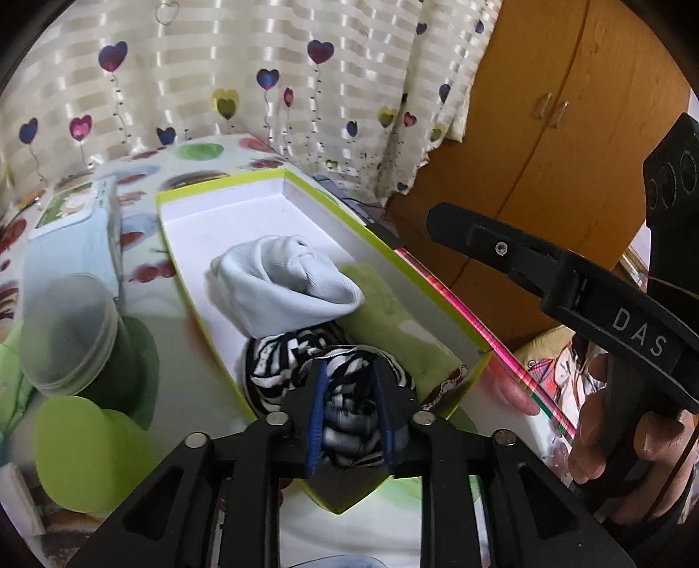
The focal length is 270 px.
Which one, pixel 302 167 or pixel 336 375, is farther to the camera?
pixel 302 167

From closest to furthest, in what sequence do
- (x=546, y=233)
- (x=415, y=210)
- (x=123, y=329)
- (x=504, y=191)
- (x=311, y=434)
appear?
(x=311, y=434), (x=123, y=329), (x=546, y=233), (x=504, y=191), (x=415, y=210)

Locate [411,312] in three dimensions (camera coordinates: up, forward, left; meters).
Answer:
(-0.012, 0.216, -0.051)

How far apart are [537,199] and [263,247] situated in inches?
31.79

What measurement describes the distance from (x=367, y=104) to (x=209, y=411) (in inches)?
30.14

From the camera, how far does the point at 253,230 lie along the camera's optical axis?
24.1 centimetres

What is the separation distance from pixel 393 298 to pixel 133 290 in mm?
200

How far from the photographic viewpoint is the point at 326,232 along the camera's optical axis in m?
0.265

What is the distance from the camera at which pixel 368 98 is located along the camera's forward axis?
0.580 m

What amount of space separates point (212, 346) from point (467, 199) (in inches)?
34.65

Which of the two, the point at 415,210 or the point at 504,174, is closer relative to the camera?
the point at 504,174

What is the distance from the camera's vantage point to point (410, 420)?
76 mm

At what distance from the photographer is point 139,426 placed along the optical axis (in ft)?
0.344

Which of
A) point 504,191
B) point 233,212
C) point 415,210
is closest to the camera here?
point 233,212

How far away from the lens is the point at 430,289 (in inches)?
7.86

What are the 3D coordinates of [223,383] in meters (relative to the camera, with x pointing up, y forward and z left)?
(-0.051, 0.142, 0.075)

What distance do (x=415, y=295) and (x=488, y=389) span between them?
9.9cm

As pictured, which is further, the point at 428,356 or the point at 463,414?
the point at 463,414

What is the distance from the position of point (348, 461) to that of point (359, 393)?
1.24 inches

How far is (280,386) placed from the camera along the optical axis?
0.116 m

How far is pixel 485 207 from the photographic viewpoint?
2.466 ft

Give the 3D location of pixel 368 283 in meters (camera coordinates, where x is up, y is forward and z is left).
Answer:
(0.009, 0.177, -0.013)

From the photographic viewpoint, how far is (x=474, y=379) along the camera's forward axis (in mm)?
152
